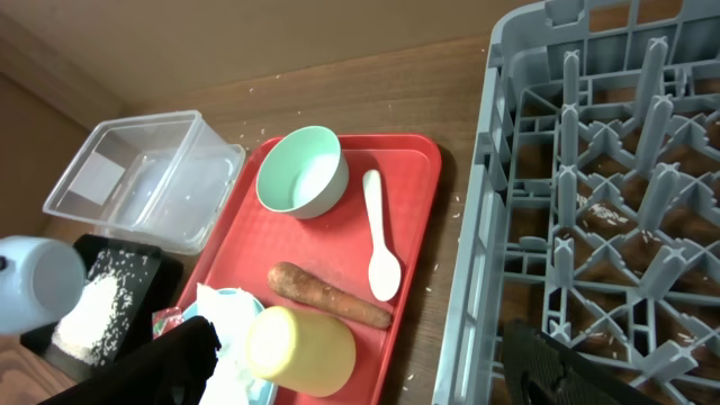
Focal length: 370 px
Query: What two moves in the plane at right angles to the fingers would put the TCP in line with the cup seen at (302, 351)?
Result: 4.3cm to the left / 15.1cm down.
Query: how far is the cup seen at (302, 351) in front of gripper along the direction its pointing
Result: 13.5cm.
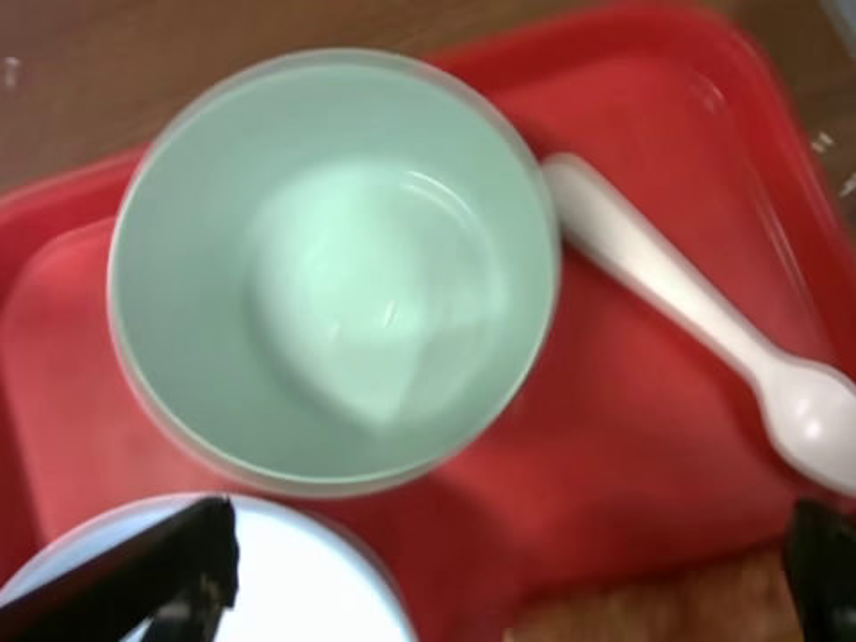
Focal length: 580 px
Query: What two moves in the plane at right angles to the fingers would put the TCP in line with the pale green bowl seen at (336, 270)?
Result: 6.1cm to the left / 0.1cm up.
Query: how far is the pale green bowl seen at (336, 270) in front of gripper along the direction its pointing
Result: 11.6cm.
